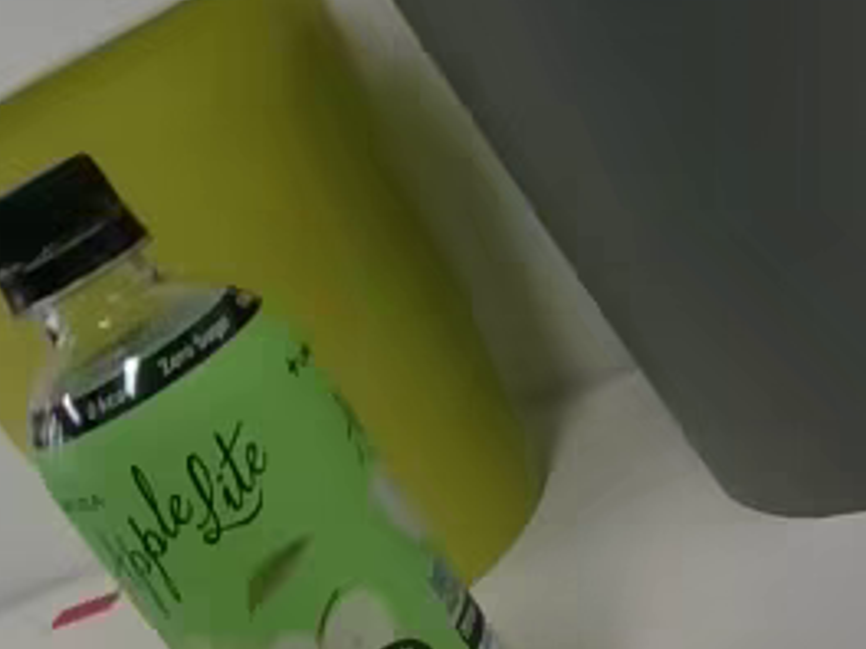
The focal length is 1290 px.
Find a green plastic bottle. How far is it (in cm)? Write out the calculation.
Location: (211, 460)
Opposite edges: (162, 636), (389, 485)
Span in the image = √((389 − 162)² + (636 − 485)²) = 273 px
Physical span ≈ 5.8 cm
Depth = focal length × physical span ÷ span in the image = 1290 × 5.8 ÷ 273 = 27.4 cm
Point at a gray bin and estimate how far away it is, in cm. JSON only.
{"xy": [785, 37], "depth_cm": 33.0}
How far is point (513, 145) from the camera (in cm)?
38.1
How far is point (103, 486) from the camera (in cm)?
25.7
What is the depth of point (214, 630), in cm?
27.0
